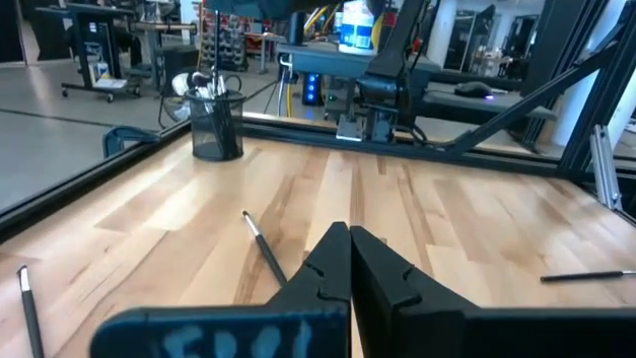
- I need the actual distance from the cup seen at 216,124 to pixel 362,136, not the on-screen one. I need it in cm.
- about 27.1 centimeters
- What's the camera depth reading for pixel 362,136 in cm?
- about 62.9 centimeters
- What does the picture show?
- A black gripper is over a wooden tabletop with a few thin brushes lying on it and a black mesh cup of brushes near the back, in a workshop-like room.
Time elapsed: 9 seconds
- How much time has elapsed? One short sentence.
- 9 seconds have elapsed.
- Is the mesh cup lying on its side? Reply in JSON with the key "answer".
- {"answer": "no"}
- What distance is pixel 310,89 from the camera at in cm?
- about 348.2 centimeters
- How far is pixel 347,162 located from pixel 225,268 in cm?
- about 31.5 centimeters
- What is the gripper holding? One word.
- Nothing
